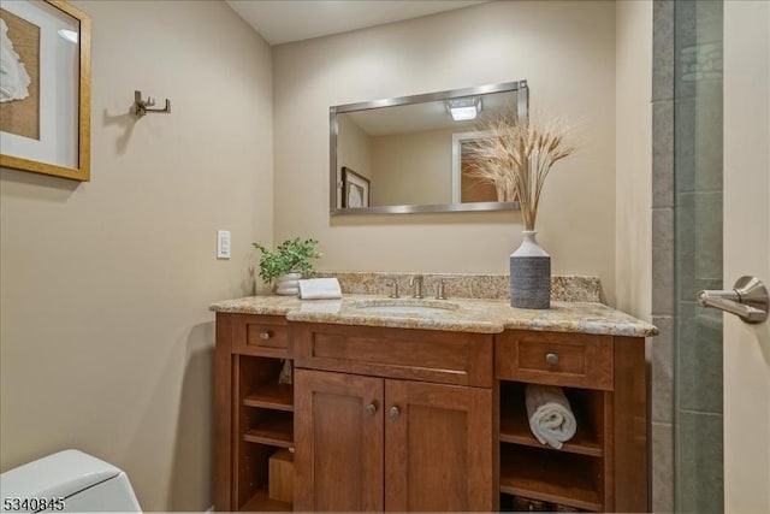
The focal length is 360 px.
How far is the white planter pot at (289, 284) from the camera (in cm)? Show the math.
Opposite edges: (275, 284), (298, 284)
Physical size ≈ 11.2 cm
Apparent size = 298 - 275 = 23 px
Distance from the camera = focal length · physical size / apparent size = 360 · 11.2 / 23 = 175.3 cm
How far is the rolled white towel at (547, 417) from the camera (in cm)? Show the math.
Opposite edges: (551, 385), (551, 448)
Physical size ≈ 19.1 cm
Apparent size = 448 - 385 = 63 px
Distance from the camera = focal length · physical size / apparent size = 360 · 19.1 / 63 = 109.1 cm
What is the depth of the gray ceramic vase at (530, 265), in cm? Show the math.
Opposite edges: (530, 230), (530, 309)
Physical size ≈ 28.7 cm
Apparent size = 309 - 230 = 79 px
Distance from the camera = focal length · physical size / apparent size = 360 · 28.7 / 79 = 130.8 cm
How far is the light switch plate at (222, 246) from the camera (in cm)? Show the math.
Opposite edges: (223, 230), (223, 259)
Physical size ≈ 13.3 cm
Apparent size = 259 - 230 = 29 px
Distance from the camera = focal length · physical size / apparent size = 360 · 13.3 / 29 = 165.1 cm
